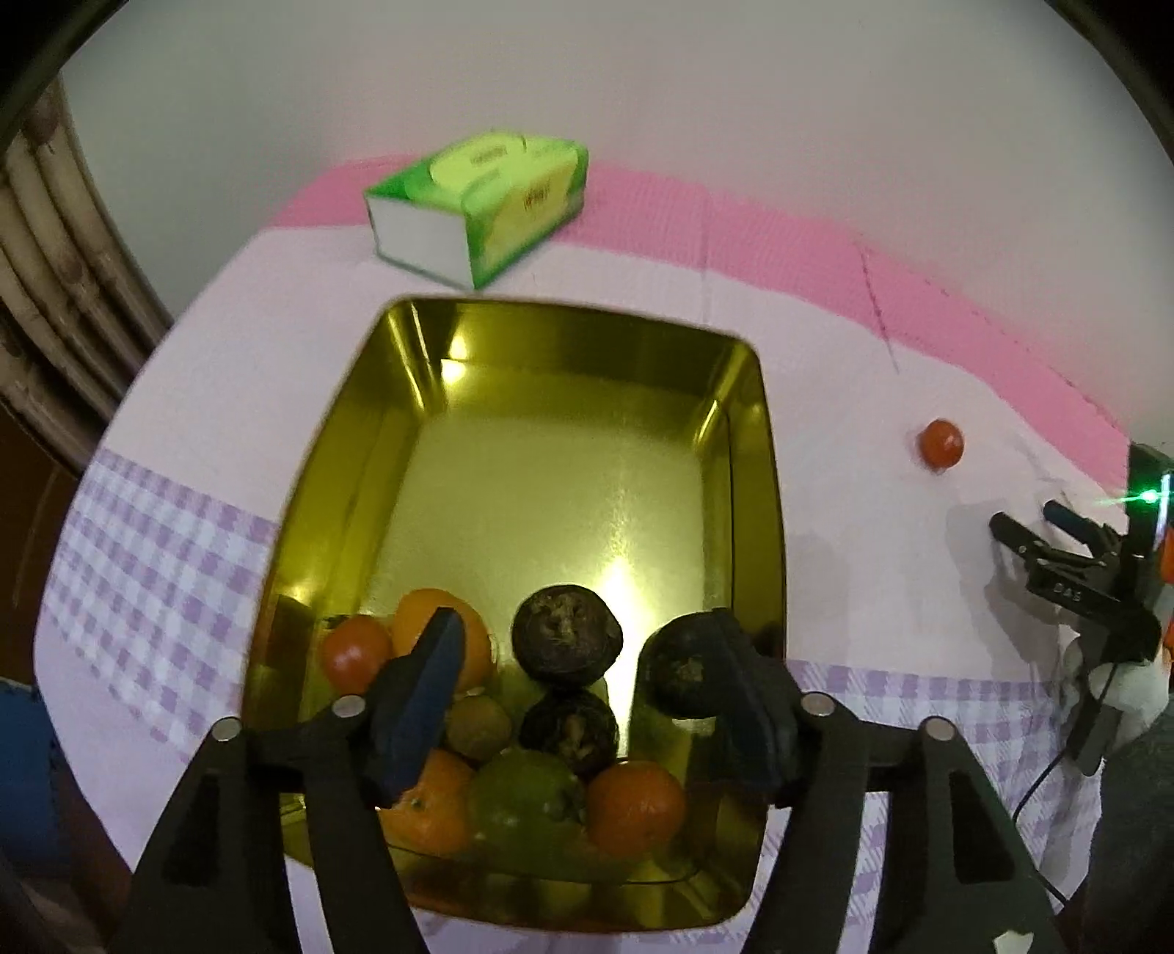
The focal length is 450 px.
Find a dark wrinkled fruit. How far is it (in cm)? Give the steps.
Position in the image: (569, 637)
Opposite edges: (534, 593), (594, 681)
Size in pixels = √((594 - 534)² + (681 - 593)²) = 107 px
Real size ≈ 3.9 cm
Depth = focal length · real size / size in pixels = 450 · 3.9 / 107 = 16.4 cm
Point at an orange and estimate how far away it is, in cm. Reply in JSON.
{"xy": [430, 820], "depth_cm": 11.5}
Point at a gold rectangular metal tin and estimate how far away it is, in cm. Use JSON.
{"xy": [495, 452], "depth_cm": 21.0}
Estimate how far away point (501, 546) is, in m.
0.191
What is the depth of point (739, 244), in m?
0.311
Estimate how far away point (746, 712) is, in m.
0.076
